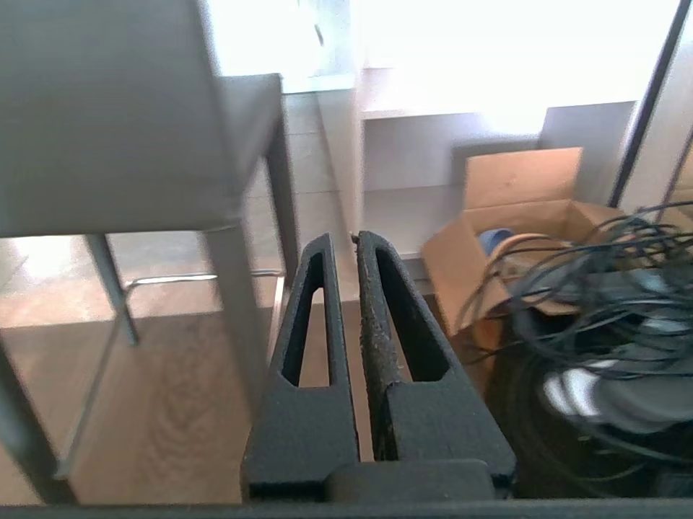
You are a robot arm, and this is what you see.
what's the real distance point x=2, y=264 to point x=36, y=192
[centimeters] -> 119.3 cm.
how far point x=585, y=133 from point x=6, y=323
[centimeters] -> 143.8 cm.
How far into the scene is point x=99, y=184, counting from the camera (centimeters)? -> 37.6 cm.
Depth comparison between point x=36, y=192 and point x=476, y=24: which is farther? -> Point x=476, y=24.
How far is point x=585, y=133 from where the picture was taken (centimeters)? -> 106.2 cm.
